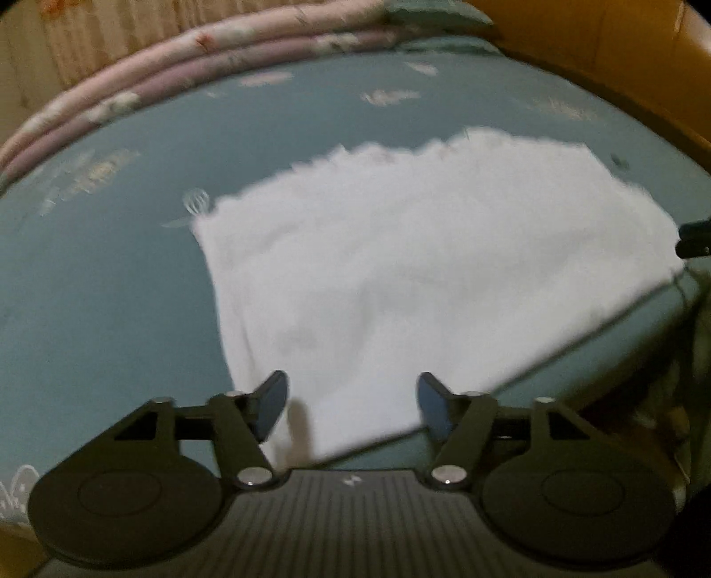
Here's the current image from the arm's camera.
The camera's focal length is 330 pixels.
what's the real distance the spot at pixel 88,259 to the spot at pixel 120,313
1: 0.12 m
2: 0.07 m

1

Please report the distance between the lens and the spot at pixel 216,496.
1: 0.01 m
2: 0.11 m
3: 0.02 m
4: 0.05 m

4

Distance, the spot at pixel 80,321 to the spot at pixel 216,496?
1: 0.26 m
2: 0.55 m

1

